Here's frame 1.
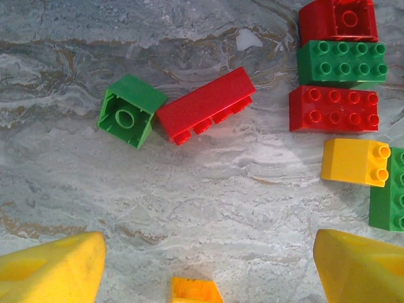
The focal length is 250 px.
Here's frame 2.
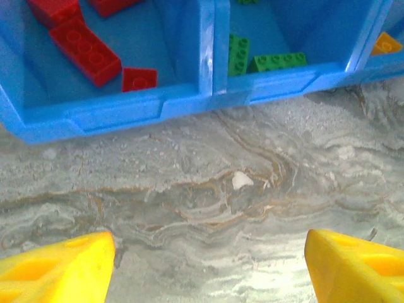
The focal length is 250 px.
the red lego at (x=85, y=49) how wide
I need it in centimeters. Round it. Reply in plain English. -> Just about 3 centimetres.
